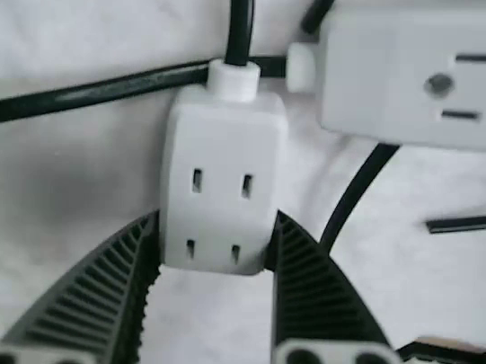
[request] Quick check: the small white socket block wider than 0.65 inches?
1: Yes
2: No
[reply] 1
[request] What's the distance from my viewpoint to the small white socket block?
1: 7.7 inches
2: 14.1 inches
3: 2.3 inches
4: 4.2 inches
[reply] 4
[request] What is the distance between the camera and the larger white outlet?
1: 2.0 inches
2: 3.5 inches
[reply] 2
